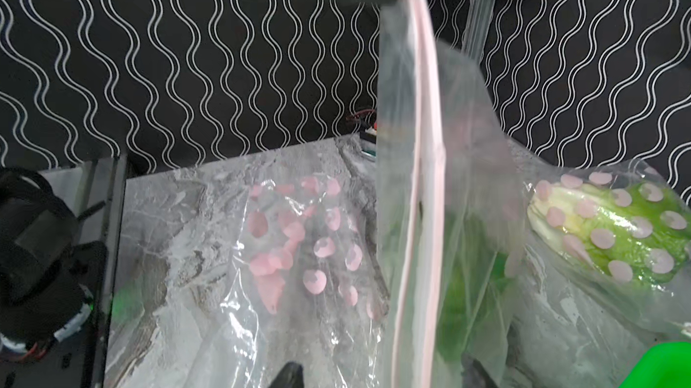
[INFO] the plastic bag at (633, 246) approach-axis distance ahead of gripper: 0.259 m
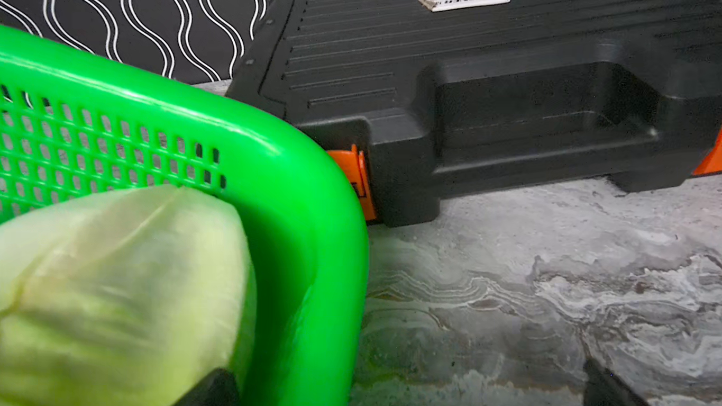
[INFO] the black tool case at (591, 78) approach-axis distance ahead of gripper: 0.160 m
